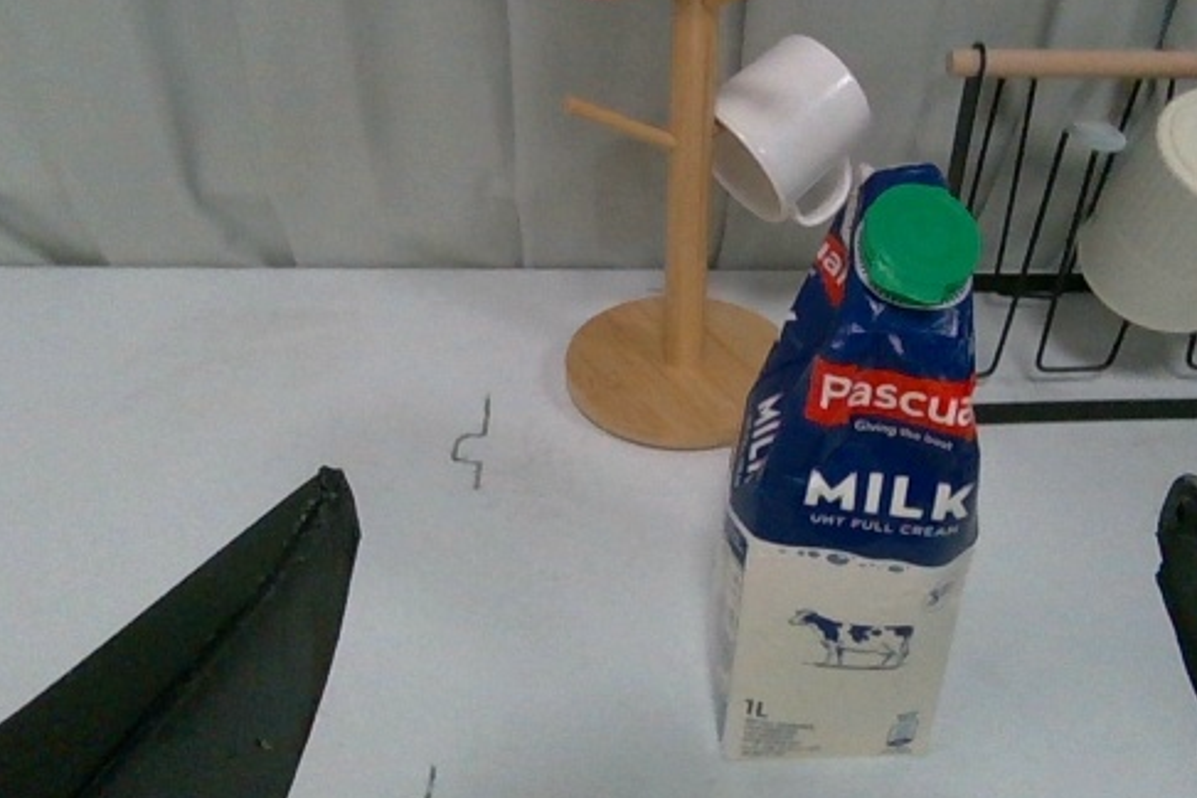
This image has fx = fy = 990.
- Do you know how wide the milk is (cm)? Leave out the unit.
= 7.2
